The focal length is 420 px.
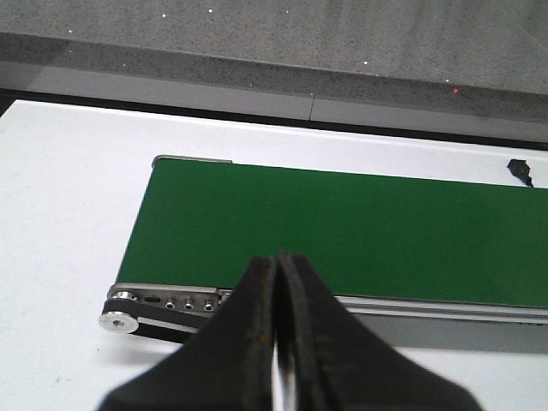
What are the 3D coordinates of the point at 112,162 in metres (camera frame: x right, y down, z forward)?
(-0.198, -0.030, 0.516)

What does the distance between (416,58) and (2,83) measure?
1.912 ft

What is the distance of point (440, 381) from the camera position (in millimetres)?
61

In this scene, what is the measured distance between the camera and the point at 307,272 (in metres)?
0.106

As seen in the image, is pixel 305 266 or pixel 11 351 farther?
pixel 11 351

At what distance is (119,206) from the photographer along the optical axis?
0.464 m

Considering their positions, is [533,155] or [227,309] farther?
[533,155]

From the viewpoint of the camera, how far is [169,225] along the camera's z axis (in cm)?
36.2

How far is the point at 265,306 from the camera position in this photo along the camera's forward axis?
3.50 inches

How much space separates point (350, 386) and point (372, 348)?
13 millimetres

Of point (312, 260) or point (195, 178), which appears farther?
point (195, 178)

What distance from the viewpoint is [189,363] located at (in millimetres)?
66

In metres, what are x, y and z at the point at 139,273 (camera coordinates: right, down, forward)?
(-0.103, 0.067, 0.323)

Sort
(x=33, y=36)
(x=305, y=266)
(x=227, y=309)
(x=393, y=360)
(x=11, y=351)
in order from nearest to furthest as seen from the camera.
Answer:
(x=393, y=360), (x=227, y=309), (x=305, y=266), (x=11, y=351), (x=33, y=36)

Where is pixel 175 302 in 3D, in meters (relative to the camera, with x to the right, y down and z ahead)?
(-0.075, 0.088, 0.320)

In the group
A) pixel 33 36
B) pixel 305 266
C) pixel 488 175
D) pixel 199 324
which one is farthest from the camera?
pixel 488 175

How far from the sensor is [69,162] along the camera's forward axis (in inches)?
19.97

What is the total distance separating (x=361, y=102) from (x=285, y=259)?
0.504 m

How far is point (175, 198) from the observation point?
0.387 m

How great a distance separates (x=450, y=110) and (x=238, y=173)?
1.110 feet

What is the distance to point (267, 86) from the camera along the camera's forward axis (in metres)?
0.572

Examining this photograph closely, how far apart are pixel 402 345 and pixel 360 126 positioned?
33.4 cm

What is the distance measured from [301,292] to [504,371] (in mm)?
363
